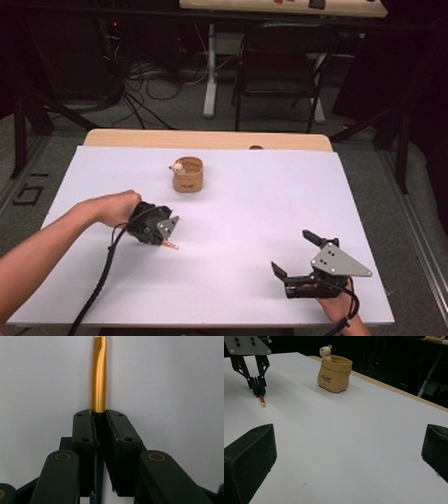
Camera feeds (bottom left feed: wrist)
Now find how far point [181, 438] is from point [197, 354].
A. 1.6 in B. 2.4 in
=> A
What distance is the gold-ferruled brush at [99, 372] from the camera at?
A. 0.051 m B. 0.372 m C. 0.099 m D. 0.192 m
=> C
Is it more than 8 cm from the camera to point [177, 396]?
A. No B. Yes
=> B
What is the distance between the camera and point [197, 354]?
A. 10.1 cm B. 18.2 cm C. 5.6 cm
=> A
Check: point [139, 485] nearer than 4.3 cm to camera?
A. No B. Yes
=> A
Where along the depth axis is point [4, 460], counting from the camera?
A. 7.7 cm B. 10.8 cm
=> B
